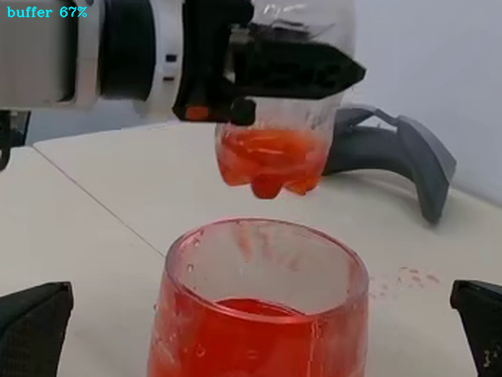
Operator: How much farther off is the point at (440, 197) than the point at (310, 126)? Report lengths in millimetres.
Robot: Roughly 291 millimetres.
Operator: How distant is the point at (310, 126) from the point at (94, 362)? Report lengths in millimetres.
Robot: Roughly 200 millimetres.
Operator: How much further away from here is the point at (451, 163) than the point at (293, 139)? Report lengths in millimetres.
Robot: The point at (451, 163) sits 295 millimetres further back.
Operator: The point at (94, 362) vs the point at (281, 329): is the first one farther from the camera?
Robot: Yes
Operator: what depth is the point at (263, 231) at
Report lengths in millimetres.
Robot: The depth is 197 millimetres.
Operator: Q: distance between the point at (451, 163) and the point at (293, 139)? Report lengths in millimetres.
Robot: I get 346 millimetres.
